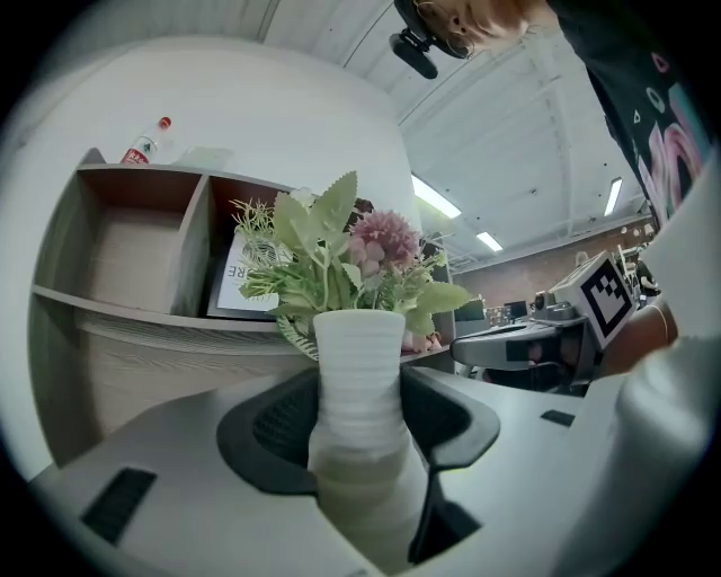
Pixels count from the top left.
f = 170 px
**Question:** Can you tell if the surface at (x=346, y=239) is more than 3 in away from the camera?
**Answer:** yes

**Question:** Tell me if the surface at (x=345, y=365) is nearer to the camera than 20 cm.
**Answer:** yes

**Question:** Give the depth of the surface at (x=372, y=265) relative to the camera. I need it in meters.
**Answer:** It's roughly 0.111 m from the lens.

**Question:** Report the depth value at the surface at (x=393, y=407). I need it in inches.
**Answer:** Estimated at 3.7 in.

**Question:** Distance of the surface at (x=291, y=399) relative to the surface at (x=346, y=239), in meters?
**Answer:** About 0.100 m apart.

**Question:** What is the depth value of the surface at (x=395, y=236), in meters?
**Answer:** The depth is 0.110 m.

